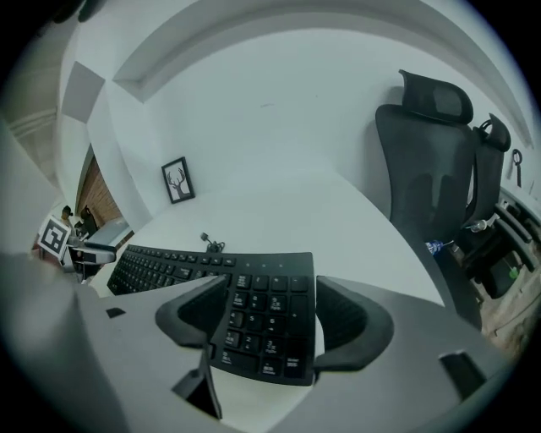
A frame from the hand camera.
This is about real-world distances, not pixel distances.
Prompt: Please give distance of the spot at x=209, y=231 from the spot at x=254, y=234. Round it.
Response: 12 centimeters

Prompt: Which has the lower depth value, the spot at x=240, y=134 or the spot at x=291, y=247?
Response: The spot at x=291, y=247

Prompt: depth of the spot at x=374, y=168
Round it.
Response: 42 centimeters

